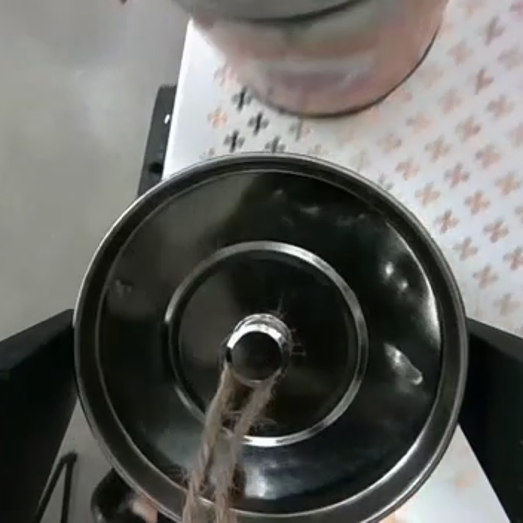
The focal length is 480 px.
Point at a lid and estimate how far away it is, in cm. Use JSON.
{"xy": [268, 271], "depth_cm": 9.8}
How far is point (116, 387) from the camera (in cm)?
10.2
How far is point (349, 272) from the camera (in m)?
0.094
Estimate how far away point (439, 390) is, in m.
0.090
